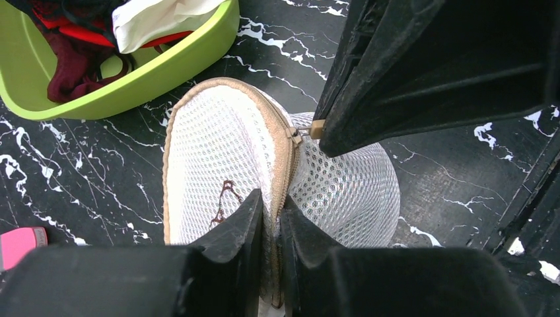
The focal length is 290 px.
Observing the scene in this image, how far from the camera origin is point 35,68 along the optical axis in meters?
0.334

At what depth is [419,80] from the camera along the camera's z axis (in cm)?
9.5

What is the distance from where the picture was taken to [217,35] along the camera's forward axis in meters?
0.272

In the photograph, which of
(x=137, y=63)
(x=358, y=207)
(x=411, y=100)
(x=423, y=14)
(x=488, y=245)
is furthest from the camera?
(x=137, y=63)

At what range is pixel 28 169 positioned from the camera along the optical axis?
366 mm

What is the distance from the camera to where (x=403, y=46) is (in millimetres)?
75

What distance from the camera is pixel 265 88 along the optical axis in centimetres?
31.5

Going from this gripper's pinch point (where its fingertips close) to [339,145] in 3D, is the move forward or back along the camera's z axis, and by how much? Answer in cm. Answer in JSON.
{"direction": "back", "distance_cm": 2.8}

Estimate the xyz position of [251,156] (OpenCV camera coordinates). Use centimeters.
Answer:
(-1.1, -0.2, 14.0)

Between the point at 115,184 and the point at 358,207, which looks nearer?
the point at 358,207

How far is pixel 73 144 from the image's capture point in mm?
357

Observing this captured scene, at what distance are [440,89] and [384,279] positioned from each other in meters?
0.083

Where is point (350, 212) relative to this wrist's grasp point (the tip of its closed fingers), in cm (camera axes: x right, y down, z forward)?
(4.5, 1.0, 1.4)

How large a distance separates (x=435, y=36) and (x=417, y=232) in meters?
0.223

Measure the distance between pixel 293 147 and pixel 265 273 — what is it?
0.053 metres

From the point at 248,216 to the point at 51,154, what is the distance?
0.380 metres

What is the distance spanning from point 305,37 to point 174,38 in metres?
0.139

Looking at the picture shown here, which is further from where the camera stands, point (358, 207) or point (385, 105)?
point (358, 207)

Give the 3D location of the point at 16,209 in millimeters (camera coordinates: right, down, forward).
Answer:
(-330, 61, 359)

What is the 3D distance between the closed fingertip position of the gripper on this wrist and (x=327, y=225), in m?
0.034

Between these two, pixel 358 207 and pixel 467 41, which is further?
pixel 358 207

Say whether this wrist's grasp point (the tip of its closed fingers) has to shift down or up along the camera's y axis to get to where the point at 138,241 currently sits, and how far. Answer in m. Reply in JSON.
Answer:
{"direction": "down", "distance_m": 0.071}

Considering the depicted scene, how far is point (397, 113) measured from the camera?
0.110 m

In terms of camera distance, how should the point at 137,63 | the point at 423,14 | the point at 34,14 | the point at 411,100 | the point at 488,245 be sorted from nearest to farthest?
1. the point at 423,14
2. the point at 411,100
3. the point at 488,245
4. the point at 34,14
5. the point at 137,63

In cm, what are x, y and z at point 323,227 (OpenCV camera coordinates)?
(2.6, 3.5, 15.0)

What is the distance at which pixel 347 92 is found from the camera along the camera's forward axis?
10.2 cm

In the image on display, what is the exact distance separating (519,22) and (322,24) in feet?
0.854
